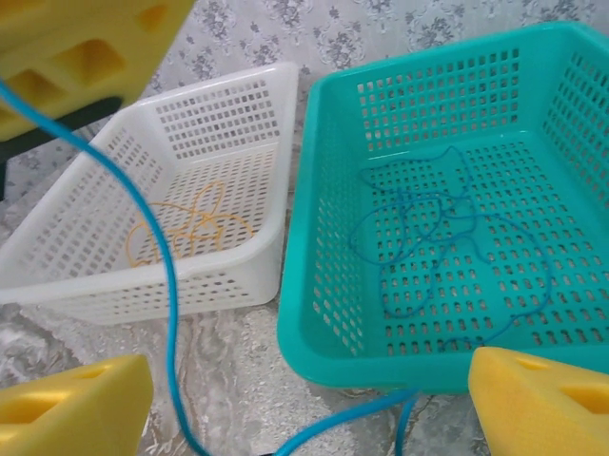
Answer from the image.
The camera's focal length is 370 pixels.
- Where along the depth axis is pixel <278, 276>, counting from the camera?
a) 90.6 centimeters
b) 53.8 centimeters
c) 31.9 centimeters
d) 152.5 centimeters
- c)
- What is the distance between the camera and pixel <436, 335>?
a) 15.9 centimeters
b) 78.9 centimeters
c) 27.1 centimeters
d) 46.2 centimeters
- c)
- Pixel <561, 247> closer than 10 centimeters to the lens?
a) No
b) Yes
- a)
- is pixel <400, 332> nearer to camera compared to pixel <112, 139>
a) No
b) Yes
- b)
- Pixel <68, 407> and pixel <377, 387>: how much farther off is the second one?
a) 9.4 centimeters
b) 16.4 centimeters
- a)
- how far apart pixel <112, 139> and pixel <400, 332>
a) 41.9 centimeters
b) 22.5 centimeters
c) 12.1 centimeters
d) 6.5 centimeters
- a)
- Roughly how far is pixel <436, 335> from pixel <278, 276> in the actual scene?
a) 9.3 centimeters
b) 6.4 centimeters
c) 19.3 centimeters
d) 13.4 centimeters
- d)
